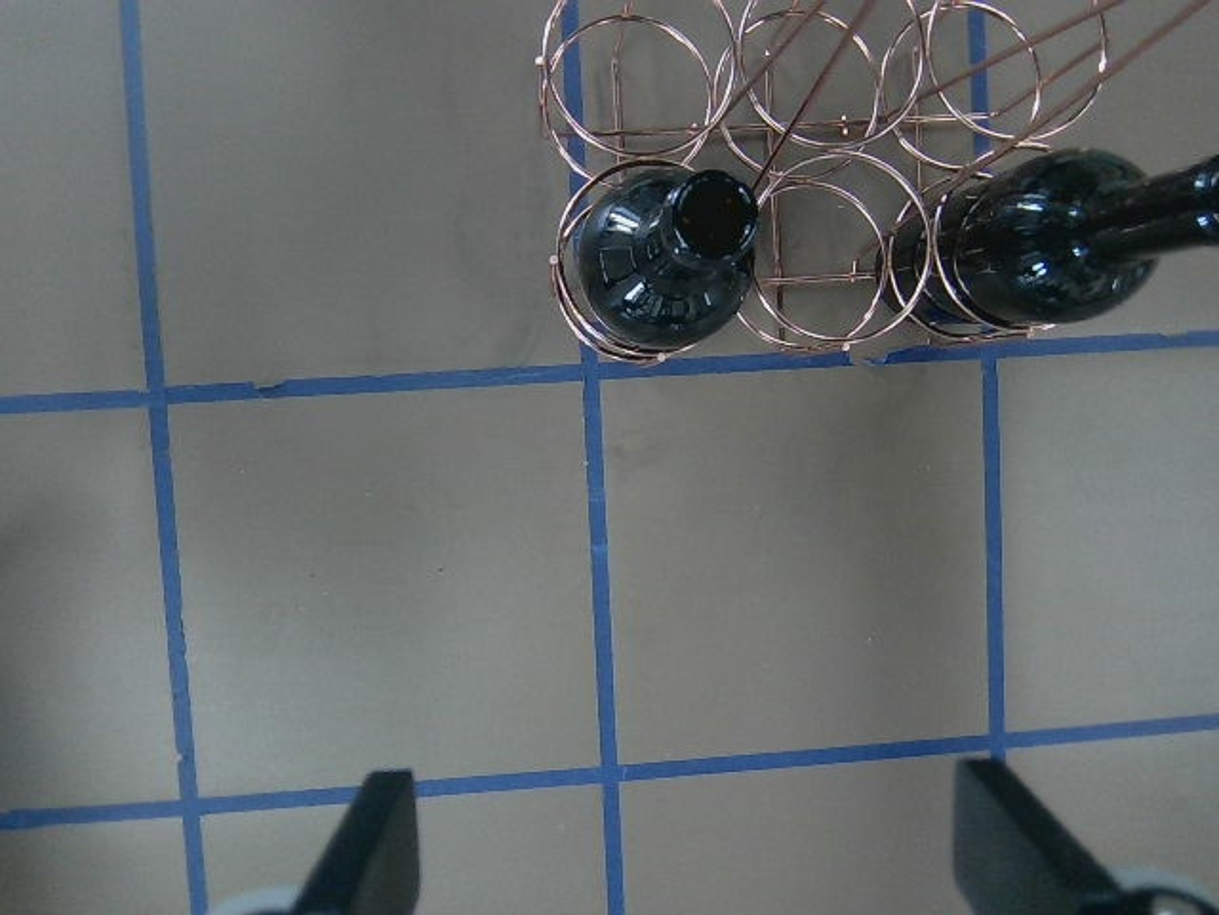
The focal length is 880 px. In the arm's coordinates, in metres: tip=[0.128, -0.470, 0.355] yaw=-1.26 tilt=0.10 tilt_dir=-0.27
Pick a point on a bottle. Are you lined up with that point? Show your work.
Bottle: pixel (667, 239)
Where the gripper would land: (603, 550)
Error right in the image ≈ 0.010 m
Error up in the image ≈ 0.124 m
Image right, in the arm's axes = (cos(yaw), sin(yaw)) = (cos(-1.26), sin(-1.26)) = (0.306, -0.952)
Image up, in the arm's axes = (-sin(yaw), cos(yaw)) = (0.952, 0.306)
Move = error right × image right + error up × image up = 0.010 × (0.306, -0.952) + 0.124 × (0.952, 0.306) = (0.121, 0.028) m
New position = tip + move = (0.128, -0.470) + (0.121, 0.028) = (0.249, -0.442) m
Distance to move = √(0.121² + 0.028²) = 0.124 m
Lined up (within 0.02 m)? 0.124 ≥ 0.02, so no
